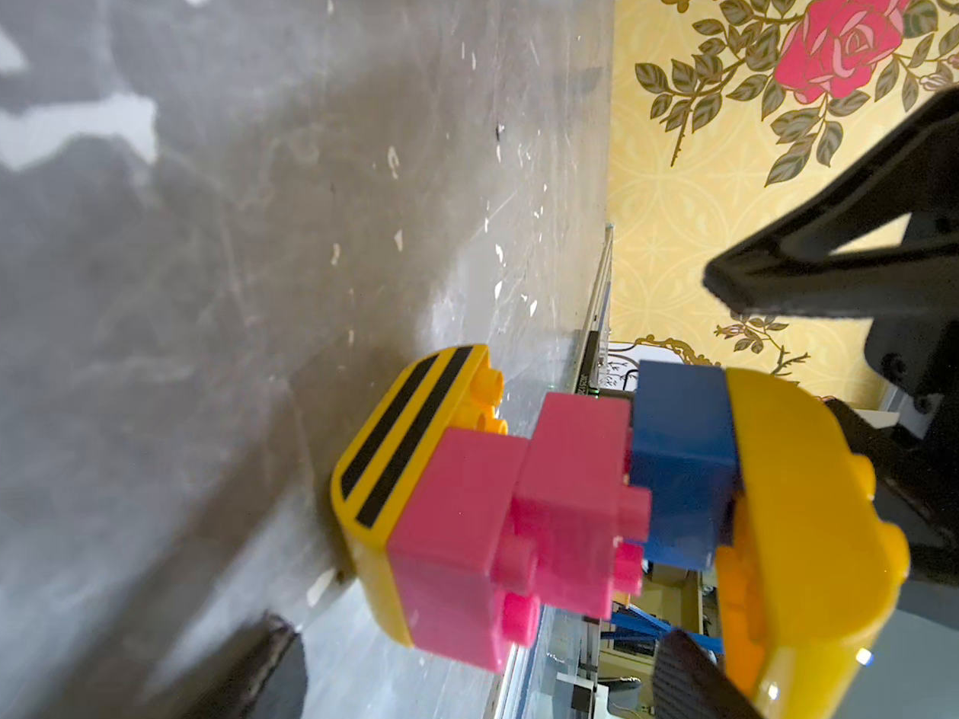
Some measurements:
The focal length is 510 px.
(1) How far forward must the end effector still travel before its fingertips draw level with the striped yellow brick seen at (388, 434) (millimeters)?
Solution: 31 mm
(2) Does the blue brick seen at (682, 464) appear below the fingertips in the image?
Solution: no
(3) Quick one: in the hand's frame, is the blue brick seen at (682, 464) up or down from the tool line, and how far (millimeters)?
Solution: up by 29 mm
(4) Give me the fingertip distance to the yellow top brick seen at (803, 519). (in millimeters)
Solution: 62 mm
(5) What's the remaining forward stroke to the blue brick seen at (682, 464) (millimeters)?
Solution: 17 mm
